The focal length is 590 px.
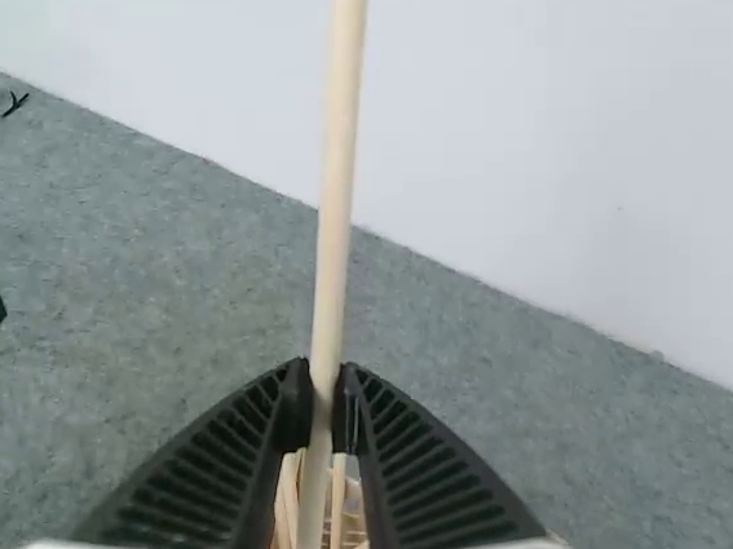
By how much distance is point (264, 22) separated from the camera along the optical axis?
0.547m

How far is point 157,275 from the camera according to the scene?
52.5 centimetres

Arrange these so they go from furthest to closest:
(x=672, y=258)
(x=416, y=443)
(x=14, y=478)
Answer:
(x=672, y=258), (x=14, y=478), (x=416, y=443)

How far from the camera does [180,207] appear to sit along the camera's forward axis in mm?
591

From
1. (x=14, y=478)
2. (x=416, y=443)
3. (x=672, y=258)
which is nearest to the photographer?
(x=416, y=443)

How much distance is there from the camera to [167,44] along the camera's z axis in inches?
23.64

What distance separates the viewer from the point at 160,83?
2.083 feet

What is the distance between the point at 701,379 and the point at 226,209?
0.482 m

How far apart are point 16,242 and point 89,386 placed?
180mm

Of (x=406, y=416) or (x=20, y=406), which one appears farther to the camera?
(x=20, y=406)

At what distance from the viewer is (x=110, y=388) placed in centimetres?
44.3

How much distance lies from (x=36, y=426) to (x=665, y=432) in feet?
1.613

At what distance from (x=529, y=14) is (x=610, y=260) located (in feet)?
0.774

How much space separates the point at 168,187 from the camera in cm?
60.8

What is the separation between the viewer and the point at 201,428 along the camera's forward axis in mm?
102

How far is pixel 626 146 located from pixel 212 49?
0.398m

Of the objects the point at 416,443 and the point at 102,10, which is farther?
the point at 102,10

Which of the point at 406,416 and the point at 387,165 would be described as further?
the point at 387,165

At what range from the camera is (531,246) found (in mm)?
580

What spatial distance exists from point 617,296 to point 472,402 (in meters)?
0.202

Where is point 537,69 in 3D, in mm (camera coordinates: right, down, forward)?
(139, -168, 483)

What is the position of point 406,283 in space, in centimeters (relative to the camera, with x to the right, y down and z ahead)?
(3.9, 0.9, 56.9)

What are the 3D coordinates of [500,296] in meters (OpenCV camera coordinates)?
(0.132, 0.022, 0.578)
